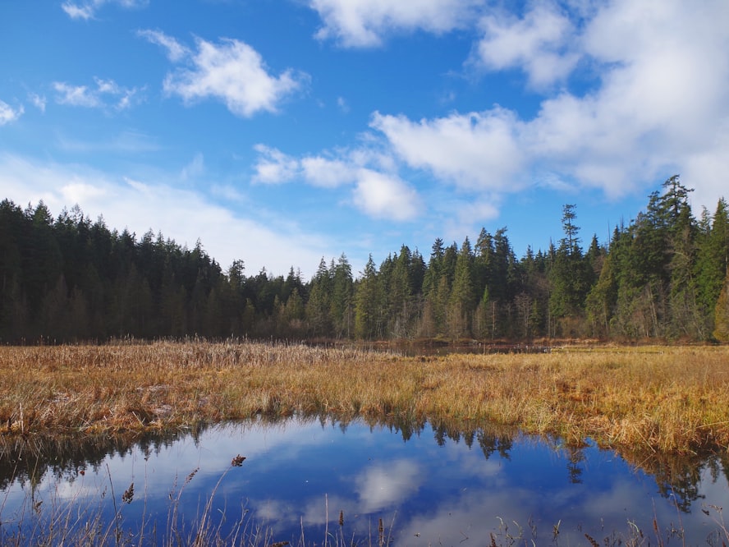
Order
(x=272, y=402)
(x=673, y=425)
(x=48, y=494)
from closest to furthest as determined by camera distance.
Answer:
(x=48, y=494) → (x=673, y=425) → (x=272, y=402)

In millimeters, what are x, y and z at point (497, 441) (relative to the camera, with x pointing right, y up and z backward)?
(3055, -3877, -10000)

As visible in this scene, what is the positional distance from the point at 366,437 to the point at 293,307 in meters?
63.2

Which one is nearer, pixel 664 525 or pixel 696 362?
pixel 664 525

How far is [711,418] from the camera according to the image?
10.1 meters

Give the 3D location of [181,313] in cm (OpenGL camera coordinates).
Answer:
(-2650, -580, -6216)

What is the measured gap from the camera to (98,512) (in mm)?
5760

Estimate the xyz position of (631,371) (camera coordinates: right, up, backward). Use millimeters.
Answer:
(10001, -3681, -16312)

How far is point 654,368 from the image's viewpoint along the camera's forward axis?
16483mm

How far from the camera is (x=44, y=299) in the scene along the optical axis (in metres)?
47.0

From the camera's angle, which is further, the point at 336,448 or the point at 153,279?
the point at 153,279

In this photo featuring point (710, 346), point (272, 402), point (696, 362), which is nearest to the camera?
point (272, 402)

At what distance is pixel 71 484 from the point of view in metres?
6.86

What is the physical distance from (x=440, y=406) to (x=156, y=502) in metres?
8.45

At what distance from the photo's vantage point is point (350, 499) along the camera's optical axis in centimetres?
670

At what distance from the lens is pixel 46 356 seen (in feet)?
58.2

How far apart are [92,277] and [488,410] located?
2496 inches

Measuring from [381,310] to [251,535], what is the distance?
7138cm

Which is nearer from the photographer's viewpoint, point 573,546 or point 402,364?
point 573,546

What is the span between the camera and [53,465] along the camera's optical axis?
300 inches

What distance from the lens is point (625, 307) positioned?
5634cm

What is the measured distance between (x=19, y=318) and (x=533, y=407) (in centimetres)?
5085

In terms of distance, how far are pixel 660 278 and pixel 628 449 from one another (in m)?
60.7
